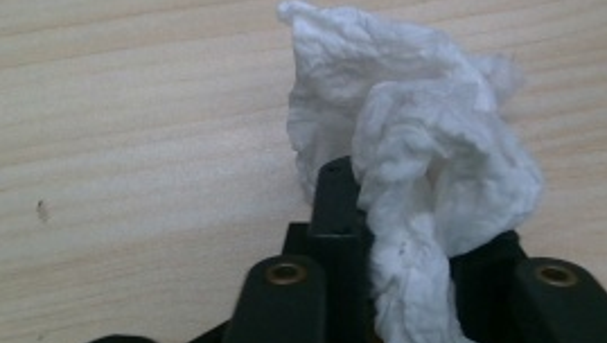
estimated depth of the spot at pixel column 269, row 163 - 12 centimeters.
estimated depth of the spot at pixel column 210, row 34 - 14 centimeters.
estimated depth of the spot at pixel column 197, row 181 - 12 centimeters.
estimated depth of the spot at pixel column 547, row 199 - 11 centimeters.
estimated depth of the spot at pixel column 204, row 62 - 13 centimeters.
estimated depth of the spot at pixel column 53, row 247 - 12 centimeters.
